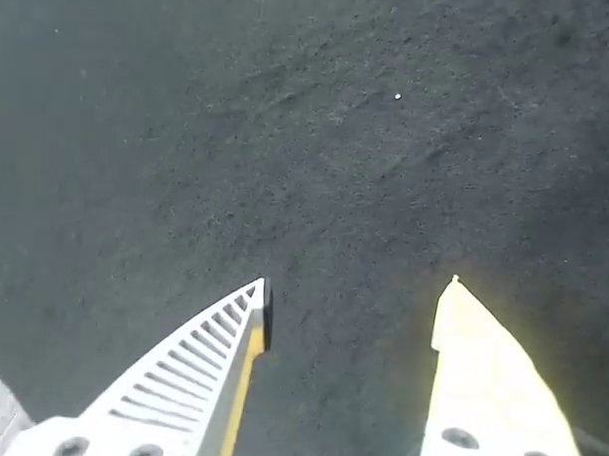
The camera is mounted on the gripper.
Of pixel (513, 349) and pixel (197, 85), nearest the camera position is pixel (513, 349).
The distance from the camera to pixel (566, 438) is 7.6 centimeters.
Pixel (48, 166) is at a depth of 26.8 centimeters.
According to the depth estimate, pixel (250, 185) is 21.6 centimeters from the camera.
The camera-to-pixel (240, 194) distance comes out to 21.7 centimeters.
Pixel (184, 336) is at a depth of 10.6 centimeters.
